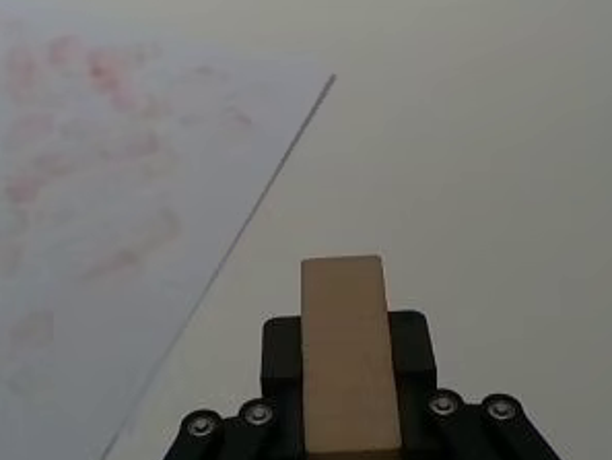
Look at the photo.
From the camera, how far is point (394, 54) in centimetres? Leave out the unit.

33.6

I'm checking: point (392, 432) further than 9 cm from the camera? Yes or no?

Yes

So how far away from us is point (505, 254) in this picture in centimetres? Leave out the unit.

26.5

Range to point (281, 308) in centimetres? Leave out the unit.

24.7

